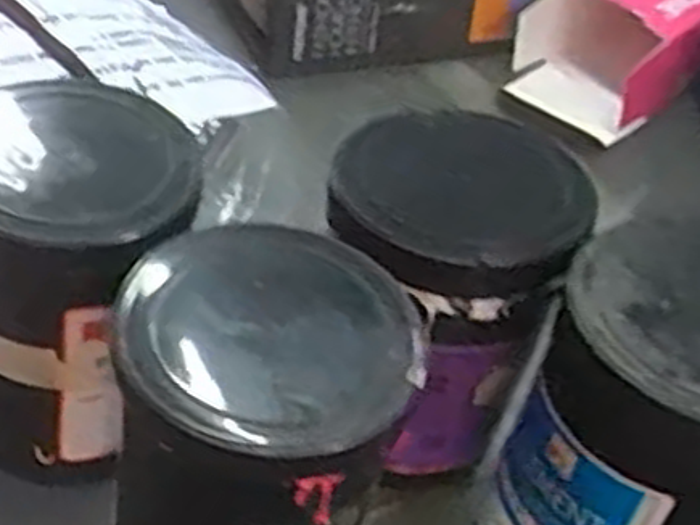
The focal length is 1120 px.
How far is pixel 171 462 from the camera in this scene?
0.37 metres

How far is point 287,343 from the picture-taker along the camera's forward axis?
38.9cm

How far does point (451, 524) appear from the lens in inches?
21.01

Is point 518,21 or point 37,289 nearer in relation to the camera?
point 37,289

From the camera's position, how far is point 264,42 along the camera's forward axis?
0.81 metres

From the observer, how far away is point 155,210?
422 mm

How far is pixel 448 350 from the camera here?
472 millimetres

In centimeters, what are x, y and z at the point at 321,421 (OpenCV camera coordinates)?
(-1.0, 5.2, 37.1)

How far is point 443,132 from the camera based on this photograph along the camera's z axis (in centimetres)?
51.1

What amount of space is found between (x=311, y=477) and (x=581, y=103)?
1.731 feet

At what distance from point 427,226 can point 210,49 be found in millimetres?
276

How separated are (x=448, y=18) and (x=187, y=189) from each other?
415 millimetres

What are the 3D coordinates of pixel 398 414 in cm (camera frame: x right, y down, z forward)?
(1.6, 5.1, 37.7)

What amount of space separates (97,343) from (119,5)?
0.974ft

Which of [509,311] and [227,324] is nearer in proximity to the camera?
[227,324]

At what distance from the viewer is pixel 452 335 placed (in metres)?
0.47

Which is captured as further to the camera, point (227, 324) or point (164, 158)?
point (164, 158)

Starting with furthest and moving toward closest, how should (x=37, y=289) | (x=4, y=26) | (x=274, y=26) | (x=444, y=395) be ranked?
(x=274, y=26), (x=4, y=26), (x=444, y=395), (x=37, y=289)

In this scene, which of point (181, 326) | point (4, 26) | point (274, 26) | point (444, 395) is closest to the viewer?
point (181, 326)

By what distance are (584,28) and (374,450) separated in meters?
0.51

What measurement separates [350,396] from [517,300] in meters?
0.10

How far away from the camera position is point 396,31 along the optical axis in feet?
2.63

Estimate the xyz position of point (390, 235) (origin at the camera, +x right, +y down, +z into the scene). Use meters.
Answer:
(0.015, -0.011, 0.451)
